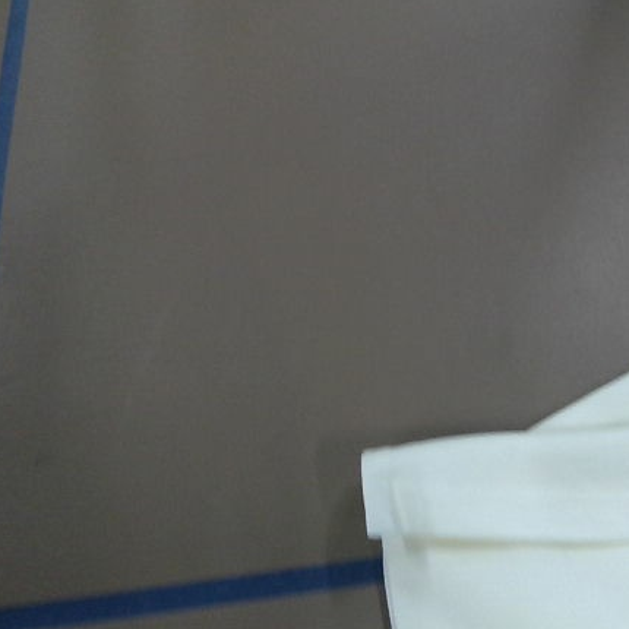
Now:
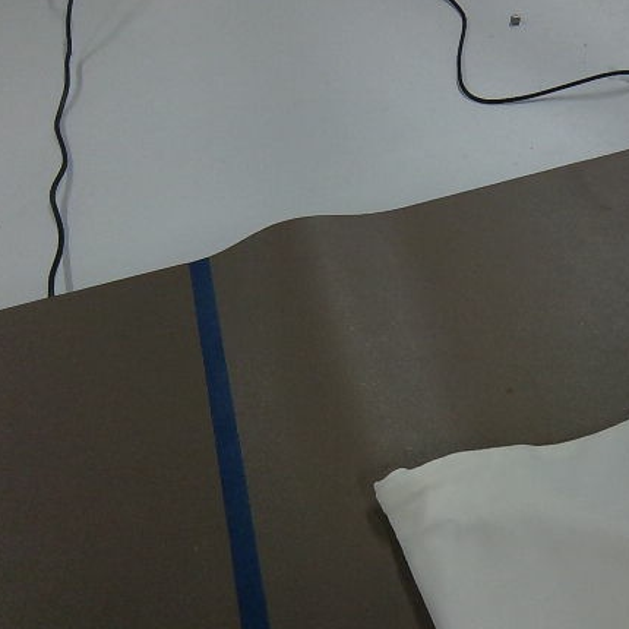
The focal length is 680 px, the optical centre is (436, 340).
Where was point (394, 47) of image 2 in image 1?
out of view
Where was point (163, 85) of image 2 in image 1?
out of view
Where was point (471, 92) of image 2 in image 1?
out of view
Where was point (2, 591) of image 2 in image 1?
out of view
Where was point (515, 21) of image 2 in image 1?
out of view
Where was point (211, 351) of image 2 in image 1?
out of view
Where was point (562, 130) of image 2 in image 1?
out of view
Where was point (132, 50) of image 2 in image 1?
out of view
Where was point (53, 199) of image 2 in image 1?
out of view
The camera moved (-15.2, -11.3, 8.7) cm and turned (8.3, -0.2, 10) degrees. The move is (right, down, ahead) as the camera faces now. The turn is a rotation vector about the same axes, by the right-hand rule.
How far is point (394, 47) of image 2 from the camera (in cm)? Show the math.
Same point in image 1: out of view, so can't triangulate
Estimated depth ≈ 58.7 cm
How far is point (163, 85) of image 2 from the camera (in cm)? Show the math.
Same point in image 1: out of view, so can't triangulate
Estimated depth ≈ 57.2 cm
